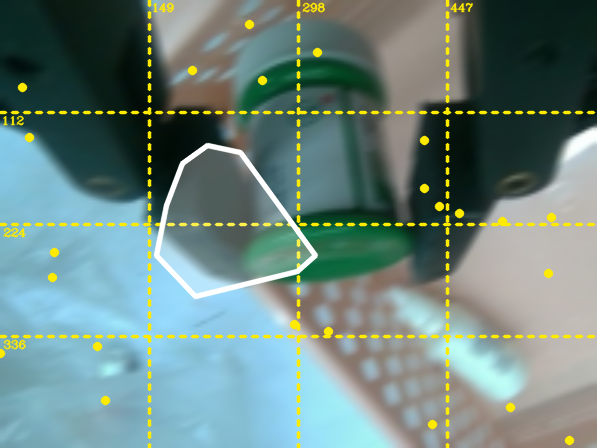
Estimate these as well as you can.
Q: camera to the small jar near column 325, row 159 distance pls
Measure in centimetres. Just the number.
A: 9.1
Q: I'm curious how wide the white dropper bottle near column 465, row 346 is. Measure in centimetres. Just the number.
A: 2.9
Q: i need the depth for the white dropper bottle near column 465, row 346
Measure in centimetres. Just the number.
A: 19.6
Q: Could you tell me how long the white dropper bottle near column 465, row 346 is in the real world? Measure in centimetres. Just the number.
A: 8.2
